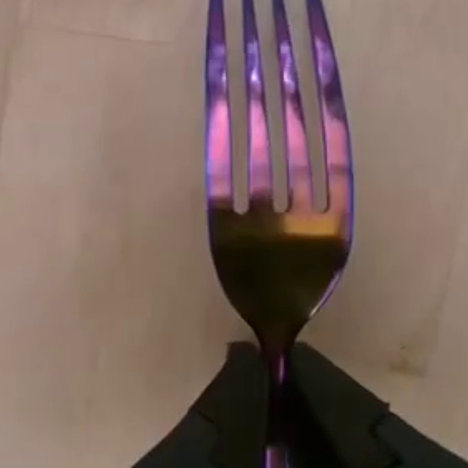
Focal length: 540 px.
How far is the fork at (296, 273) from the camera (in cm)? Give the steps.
True span ≈ 2.2 cm
Edge pixels: (218, 273), (341, 273)
Span in the image = 341 - 218 = 123 px
Depth = focal length * true span / span in the image = 540 * 2.2 / 123 = 9.7 cm
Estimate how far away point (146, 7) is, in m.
0.11
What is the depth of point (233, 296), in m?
0.10
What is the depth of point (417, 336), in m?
0.11
